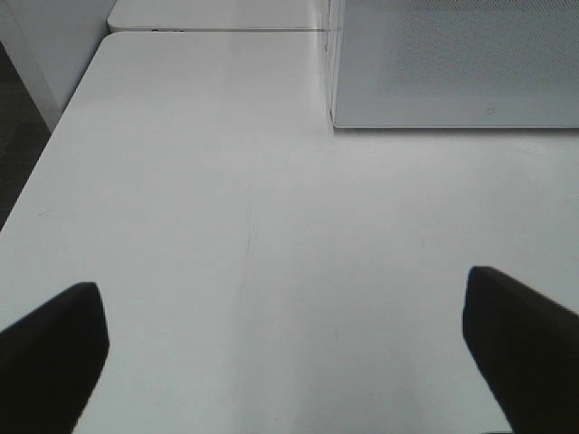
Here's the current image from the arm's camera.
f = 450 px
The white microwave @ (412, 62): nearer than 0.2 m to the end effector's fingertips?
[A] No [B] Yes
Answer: A
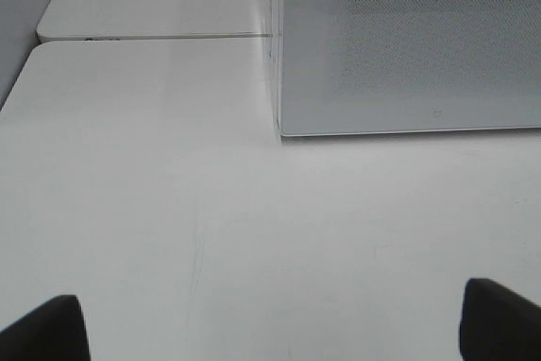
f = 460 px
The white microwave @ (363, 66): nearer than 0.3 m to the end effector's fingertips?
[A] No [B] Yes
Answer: A
